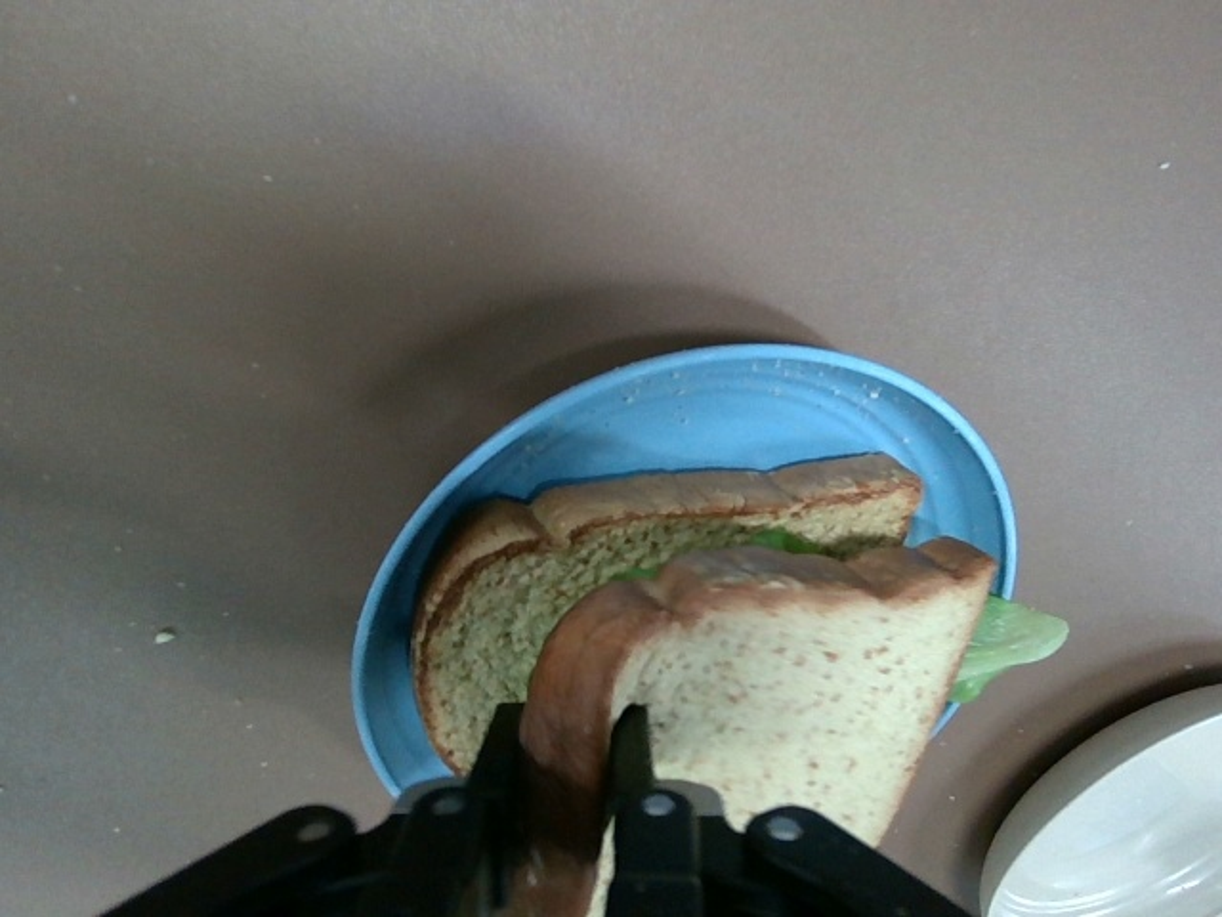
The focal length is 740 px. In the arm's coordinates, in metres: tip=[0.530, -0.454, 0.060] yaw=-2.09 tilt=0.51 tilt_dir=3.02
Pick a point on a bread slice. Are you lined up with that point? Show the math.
Bread slice: at (516, 564)
Going straight down, the gripper lands at: (544, 617)
Offset right in the image: about -0.005 m
Offset up in the image: about 0.018 m
Image right, in the arm's axes = (cos(yaw), sin(yaw)) = (cos(-2.09), sin(-2.09)) = (-0.496, -0.868)
Image up, in the arm's axes = (-sin(yaw), cos(yaw)) = (0.868, -0.496)
Move = offset right * image right + offset up * image up = -0.005 * (-0.496, -0.868) + 0.018 * (0.868, -0.496) = (0.018, -0.005) m
New position = tip + move = (0.530, -0.454) + (0.018, -0.005) = (0.548, -0.459) m
Length of the move = sqrt(0.018^2 + (-0.005)^2) = 0.019 m
Lined up (within 0.02 m)? 0.019 < 0.02, so yes
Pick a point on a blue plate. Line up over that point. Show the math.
Blue plate: at (739, 405)
Going straight down, the gripper lands at: (544, 617)
Offset right in the image: about 0.060 m
Offset up in the image: about 0.047 m
Image right, in the arm's axes = (cos(yaw), sin(yaw)) = (cos(-2.09), sin(-2.09)) = (-0.496, -0.868)
Image up, in the arm's axes = (-sin(yaw), cos(yaw)) = (0.868, -0.496)
Move = offset right * image right + offset up * image up = 0.060 * (-0.496, -0.868) + 0.047 * (0.868, -0.496) = (0.011, -0.075) m
New position = tip + move = (0.530, -0.454) + (0.011, -0.075) = (0.541, -0.529) m
Length of the move = sqrt(0.011^2 + (-0.075)^2) = 0.076 m
Already lined up (within 0.02 m)? 0.076 >= 0.02, so no
